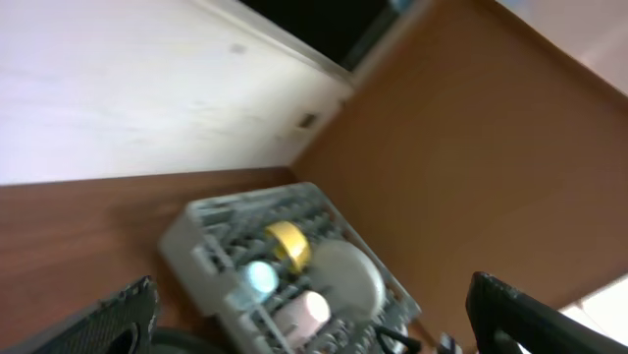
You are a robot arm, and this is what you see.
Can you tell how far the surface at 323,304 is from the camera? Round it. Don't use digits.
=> Fifty-eight centimetres
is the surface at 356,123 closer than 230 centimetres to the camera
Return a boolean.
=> True
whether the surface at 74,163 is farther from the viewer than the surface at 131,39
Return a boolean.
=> True
